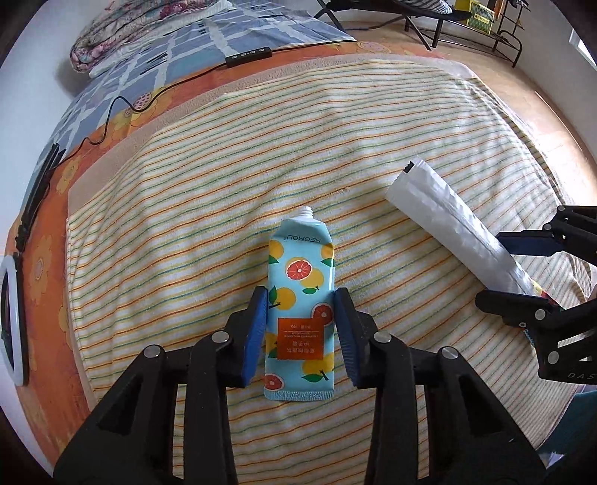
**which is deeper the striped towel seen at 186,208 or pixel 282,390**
The striped towel seen at 186,208

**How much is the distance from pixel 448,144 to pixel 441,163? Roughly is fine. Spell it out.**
Three centimetres

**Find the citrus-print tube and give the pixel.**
300,298

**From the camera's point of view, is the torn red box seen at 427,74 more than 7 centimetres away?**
Torn red box not found

